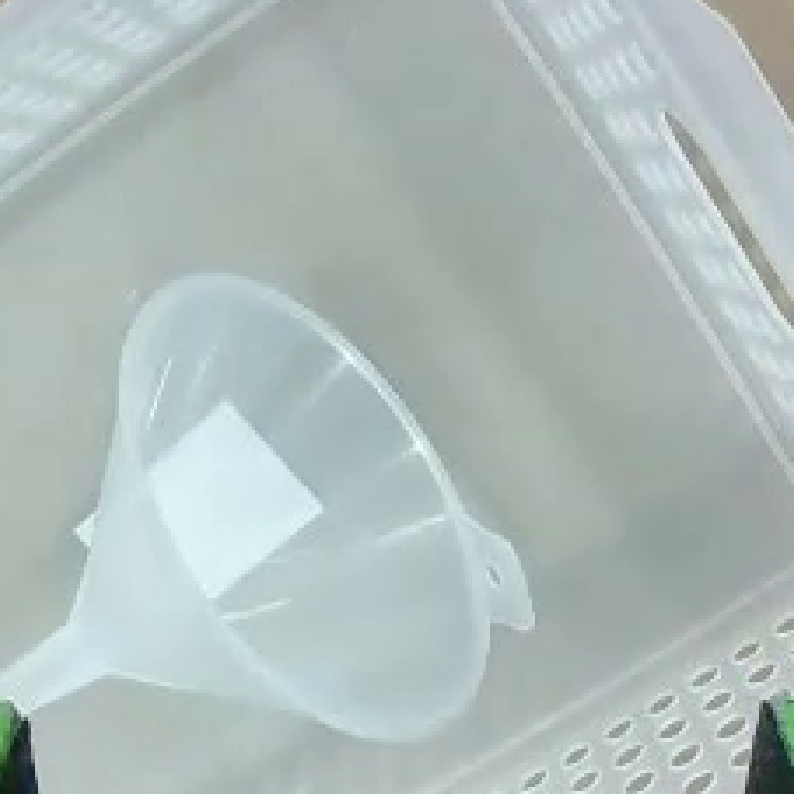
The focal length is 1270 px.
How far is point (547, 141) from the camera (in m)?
0.28
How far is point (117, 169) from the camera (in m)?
0.28
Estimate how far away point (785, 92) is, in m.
0.28
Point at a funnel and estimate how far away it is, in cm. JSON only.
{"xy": [288, 550], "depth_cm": 30.0}
